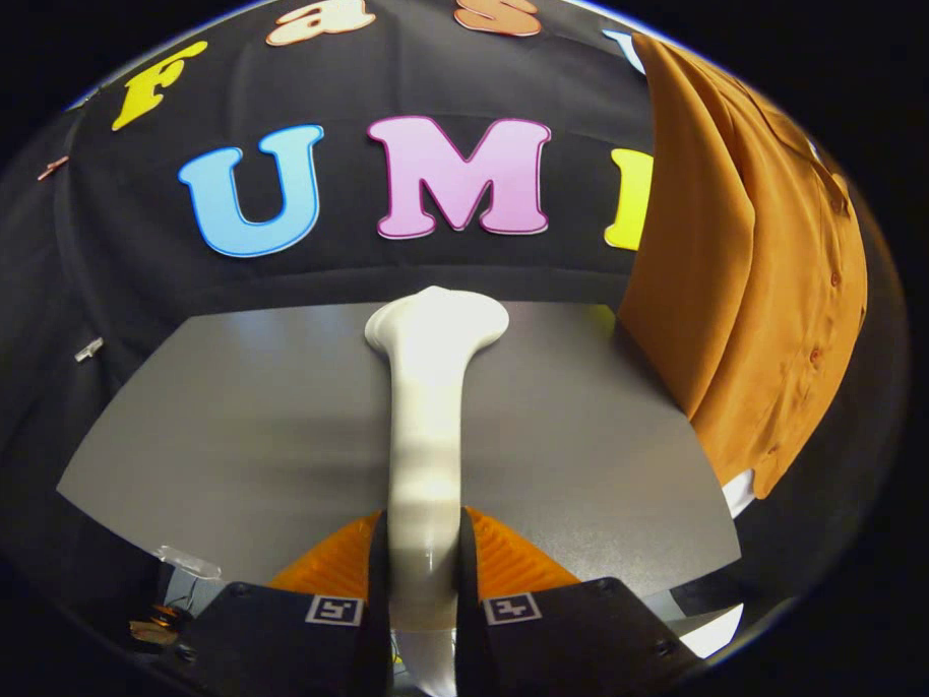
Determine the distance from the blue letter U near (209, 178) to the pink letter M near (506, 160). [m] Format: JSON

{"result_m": 0.575}

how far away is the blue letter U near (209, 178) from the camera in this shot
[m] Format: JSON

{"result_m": 0.425}

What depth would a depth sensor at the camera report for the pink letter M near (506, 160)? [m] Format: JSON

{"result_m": 0.489}

